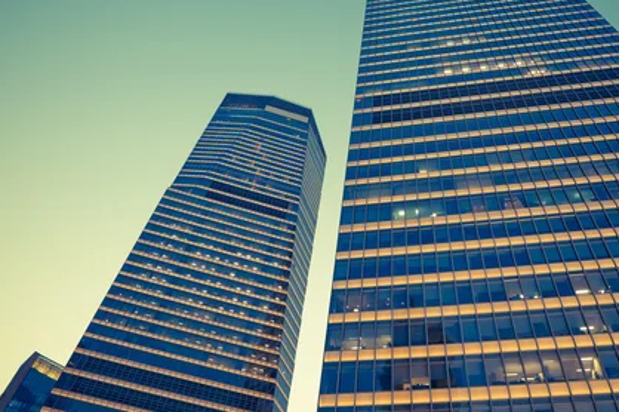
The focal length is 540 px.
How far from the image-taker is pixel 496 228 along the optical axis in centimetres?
4991

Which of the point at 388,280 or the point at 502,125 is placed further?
the point at 502,125

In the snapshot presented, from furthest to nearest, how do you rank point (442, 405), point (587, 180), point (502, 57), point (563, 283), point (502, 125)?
1. point (502, 57)
2. point (502, 125)
3. point (587, 180)
4. point (563, 283)
5. point (442, 405)

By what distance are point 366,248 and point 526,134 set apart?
2569 centimetres

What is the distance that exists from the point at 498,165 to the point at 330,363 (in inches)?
1185

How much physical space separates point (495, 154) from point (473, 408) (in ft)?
105

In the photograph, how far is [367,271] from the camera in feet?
160

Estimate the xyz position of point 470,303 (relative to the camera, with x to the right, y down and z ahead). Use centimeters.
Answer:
(1326, 796, 4374)

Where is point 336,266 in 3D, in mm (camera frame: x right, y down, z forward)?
(2634, 5569, 49721)

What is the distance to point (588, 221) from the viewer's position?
4877 cm

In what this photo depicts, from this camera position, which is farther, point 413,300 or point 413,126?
point 413,126

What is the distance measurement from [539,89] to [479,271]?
1372 inches

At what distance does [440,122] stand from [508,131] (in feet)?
27.2

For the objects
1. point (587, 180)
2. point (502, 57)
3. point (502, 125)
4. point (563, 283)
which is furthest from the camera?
point (502, 57)

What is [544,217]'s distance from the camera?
165 feet

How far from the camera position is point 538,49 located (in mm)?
78925

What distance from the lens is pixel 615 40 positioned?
7702cm

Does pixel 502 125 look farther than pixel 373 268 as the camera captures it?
Yes

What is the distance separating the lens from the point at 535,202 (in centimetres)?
5207

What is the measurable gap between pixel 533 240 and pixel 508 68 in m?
36.5

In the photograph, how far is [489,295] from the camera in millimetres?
43861

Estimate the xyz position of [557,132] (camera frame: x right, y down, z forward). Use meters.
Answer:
(28.64, -8.42, 61.15)

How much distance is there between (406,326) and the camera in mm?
42847
